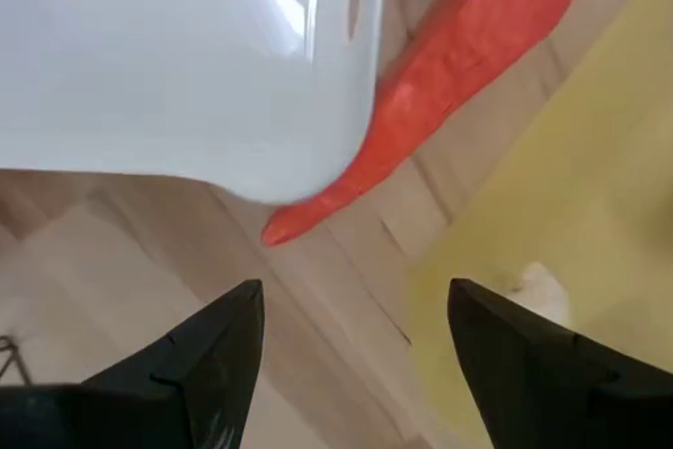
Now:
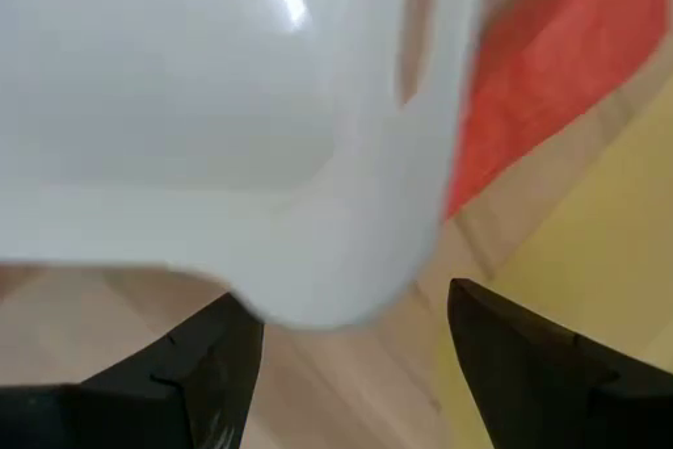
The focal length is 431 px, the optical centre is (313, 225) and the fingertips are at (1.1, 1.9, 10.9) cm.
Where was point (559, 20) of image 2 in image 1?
out of view
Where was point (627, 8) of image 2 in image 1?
out of view
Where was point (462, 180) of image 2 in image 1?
[414, 122]
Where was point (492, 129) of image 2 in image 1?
[437, 78]
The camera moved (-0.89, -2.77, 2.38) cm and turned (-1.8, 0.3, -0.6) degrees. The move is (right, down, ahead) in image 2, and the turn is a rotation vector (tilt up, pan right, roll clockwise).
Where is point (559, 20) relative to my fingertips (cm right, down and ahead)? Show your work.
Match in image 1: out of view, so can't triangulate
Depth ~ 10.6 cm
Right of the camera = (x - centre x) * depth / focal length = (559 - 313) * 10.6 / 431 = 6.1 cm
Down from the camera = (y - centre y) * depth / focal length = (20 - 225) * 10.6 / 431 = -5.0 cm
From the fingertips = (right, down, depth) - fingertips = (6.1, -5.0, 10.6) - (1.1, 1.9, 10.9) = (5.0, -6.9, -0.3) cm
Between the fingers? no
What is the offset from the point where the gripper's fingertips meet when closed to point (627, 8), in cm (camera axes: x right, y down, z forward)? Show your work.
Match in image 1: out of view, so can't triangulate
Depth ~ 10.6 cm
Right of the camera = (x - centre x) * depth / focal length = (627 - 313) * 10.6 / 431 = 7.7 cm
Down from the camera = (y - centre y) * depth / focal length = (8 - 225) * 10.6 / 431 = -5.3 cm
From the fingertips = (right, down, depth) - fingertips = (7.7, -5.3, 10.6) - (1.1, 1.9, 10.9) = (6.6, -7.2, -0.3) cm
Between the fingers? no
